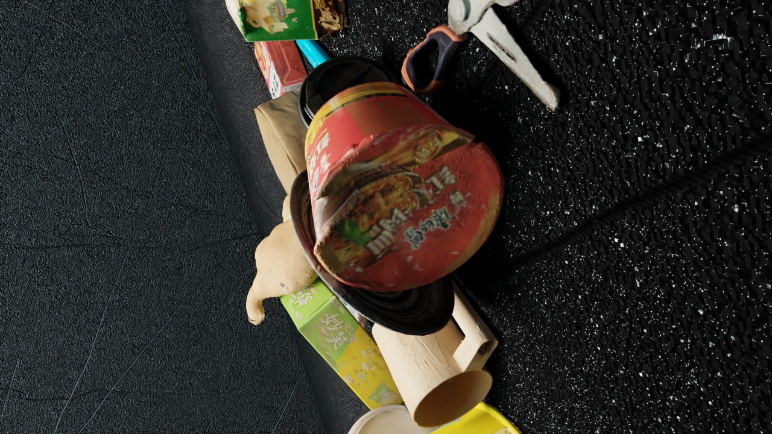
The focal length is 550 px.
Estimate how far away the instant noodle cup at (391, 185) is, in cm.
41.3
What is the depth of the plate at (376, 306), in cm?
47.5
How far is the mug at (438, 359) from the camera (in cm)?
53.5
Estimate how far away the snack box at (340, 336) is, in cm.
83.6
